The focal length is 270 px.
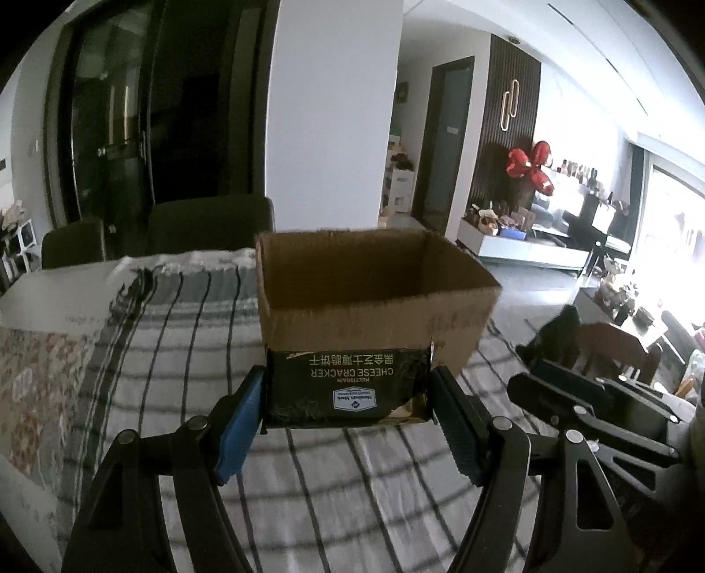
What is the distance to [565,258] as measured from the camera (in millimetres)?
2331

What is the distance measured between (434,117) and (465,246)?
178.8 cm

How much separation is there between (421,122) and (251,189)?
275.1 centimetres

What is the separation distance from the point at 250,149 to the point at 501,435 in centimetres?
144.6

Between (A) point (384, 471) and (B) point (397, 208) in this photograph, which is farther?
(B) point (397, 208)

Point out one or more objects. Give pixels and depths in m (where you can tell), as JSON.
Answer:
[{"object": "floral cloth", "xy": [40, 379]}, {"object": "dark cheese cracker packet", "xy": [348, 388], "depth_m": 0.111}, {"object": "open cardboard box", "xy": [375, 300]}]

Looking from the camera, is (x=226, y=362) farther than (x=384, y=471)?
Yes

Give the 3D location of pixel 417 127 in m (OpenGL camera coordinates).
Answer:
(0.890, 2.242, -2.936)

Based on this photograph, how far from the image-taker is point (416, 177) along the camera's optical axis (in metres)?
3.165

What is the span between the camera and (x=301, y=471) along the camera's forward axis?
8.61 inches

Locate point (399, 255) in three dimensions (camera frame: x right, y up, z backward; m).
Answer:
(0.067, 0.059, -0.355)

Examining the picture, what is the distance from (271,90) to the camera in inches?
35.86

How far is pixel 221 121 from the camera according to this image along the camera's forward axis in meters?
1.097

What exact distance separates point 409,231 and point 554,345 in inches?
13.84

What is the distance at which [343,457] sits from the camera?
237 millimetres

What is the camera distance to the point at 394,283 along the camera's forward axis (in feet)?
1.245

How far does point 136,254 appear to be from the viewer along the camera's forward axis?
4.275ft

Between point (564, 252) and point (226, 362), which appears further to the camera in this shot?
point (564, 252)
